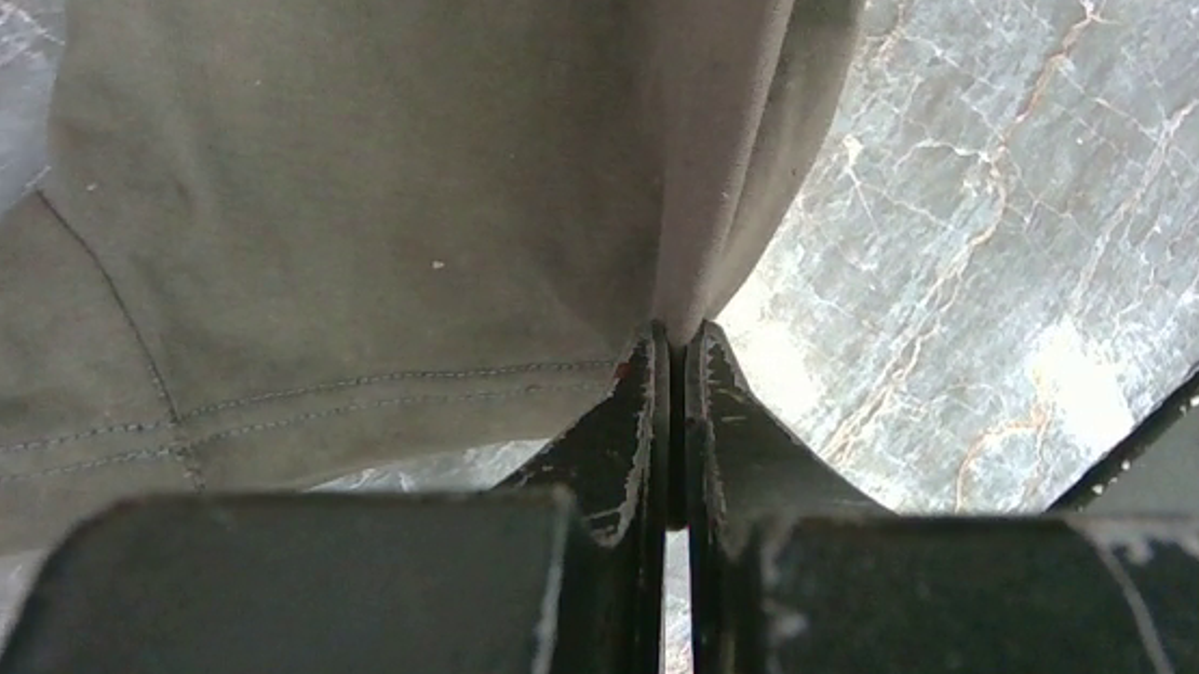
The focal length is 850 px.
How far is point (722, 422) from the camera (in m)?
0.099
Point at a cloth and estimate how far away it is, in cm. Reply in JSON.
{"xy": [465, 14], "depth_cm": 16.5}
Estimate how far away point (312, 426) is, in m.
0.166
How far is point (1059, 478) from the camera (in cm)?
24.5
